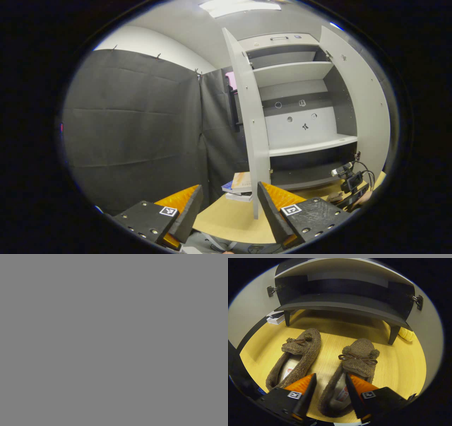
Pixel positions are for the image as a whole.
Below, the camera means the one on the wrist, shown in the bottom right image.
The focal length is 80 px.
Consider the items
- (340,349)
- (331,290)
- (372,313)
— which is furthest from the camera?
(331,290)

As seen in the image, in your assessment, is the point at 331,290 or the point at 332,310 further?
the point at 331,290

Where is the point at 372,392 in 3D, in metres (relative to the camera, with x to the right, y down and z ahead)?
(0.041, 0.067, 0.063)

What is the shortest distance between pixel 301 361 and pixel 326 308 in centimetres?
15.4

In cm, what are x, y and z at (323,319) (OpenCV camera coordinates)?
(-7.1, -11.7, 32.5)

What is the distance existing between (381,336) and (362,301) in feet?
0.579

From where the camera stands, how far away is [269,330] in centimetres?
26.4

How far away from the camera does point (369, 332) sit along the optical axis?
11.32 inches

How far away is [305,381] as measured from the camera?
97mm

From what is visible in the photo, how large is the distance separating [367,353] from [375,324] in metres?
0.260

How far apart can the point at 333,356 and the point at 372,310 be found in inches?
6.94

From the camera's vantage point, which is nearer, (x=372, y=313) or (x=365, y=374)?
(x=365, y=374)

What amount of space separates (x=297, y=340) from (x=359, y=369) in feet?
0.454

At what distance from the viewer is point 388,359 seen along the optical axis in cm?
20.7

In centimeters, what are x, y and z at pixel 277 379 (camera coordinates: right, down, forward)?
(-12.9, 9.2, 9.5)

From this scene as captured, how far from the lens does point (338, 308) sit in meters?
0.168

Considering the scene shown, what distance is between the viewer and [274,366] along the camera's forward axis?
0.102 m

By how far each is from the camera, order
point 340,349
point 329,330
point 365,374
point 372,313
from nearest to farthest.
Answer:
point 365,374 < point 372,313 < point 340,349 < point 329,330

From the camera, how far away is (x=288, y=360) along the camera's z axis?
147 mm

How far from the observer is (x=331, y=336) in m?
0.256

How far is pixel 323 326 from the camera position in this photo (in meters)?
0.290

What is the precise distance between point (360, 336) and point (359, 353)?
138 millimetres
